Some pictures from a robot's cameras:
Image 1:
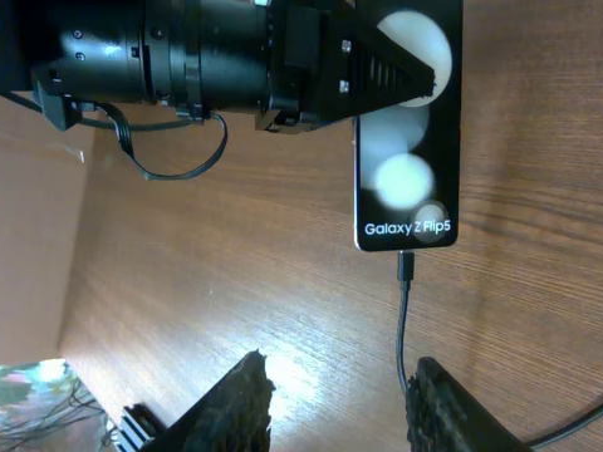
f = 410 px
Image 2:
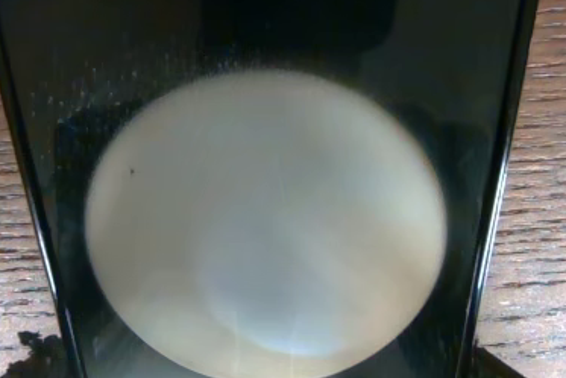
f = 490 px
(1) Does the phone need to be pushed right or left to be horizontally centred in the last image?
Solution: Left
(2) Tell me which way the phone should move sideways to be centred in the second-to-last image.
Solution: Left
